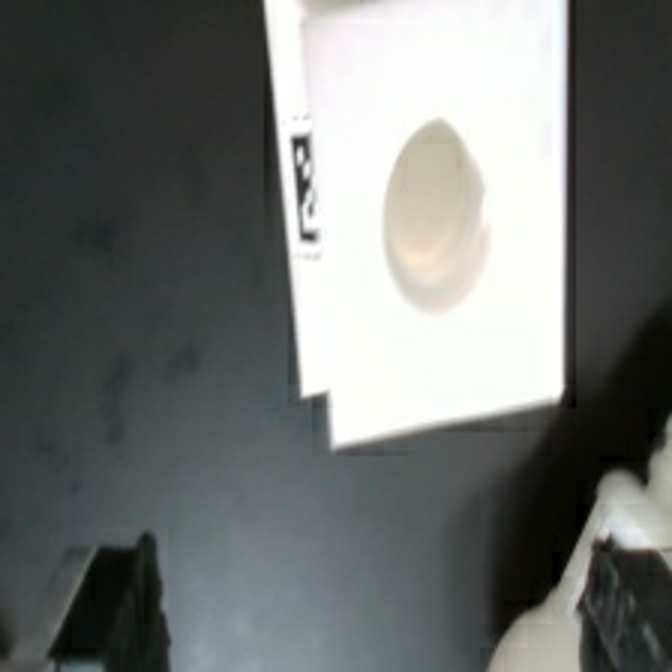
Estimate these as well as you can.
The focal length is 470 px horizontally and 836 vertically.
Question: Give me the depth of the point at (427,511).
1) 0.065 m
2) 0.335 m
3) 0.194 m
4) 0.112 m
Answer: 3)

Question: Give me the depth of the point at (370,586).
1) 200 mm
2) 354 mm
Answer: 1)

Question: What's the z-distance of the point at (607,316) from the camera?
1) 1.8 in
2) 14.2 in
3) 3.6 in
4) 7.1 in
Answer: 4)

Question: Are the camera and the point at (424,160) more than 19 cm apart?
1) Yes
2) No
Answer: 2)

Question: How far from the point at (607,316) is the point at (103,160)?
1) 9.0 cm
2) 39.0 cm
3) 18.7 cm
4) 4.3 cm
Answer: 3)

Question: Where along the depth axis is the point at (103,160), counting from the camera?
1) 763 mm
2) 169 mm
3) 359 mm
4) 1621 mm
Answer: 2)

